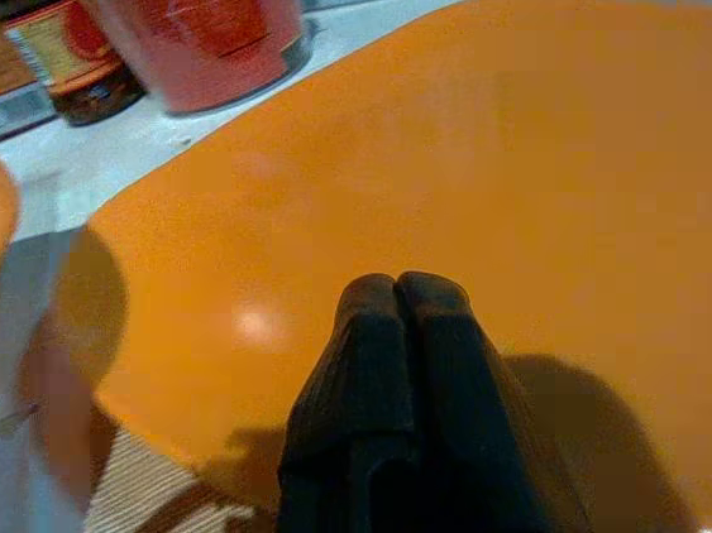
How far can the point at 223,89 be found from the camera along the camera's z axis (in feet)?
0.964

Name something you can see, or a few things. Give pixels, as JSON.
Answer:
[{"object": "plate", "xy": [479, 177]}]

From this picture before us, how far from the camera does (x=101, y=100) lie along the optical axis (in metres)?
0.347

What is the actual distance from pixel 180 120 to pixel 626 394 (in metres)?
0.293

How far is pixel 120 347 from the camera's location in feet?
0.487

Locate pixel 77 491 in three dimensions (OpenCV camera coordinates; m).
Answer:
(-0.067, 0.054, 0.125)

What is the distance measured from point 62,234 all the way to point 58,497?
146mm

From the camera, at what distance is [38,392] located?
0.492ft

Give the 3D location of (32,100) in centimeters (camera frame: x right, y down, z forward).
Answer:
(-24.0, -12.3, 37.6)

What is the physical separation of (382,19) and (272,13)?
0.282ft

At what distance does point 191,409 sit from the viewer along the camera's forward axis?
0.426ft

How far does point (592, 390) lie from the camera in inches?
3.69

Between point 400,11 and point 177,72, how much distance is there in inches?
5.98

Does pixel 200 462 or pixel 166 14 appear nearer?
pixel 200 462

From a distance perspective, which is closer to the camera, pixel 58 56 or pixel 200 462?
pixel 200 462

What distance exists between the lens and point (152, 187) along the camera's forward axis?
0.675 feet

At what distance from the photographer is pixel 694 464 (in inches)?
3.19

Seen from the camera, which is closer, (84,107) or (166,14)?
(166,14)
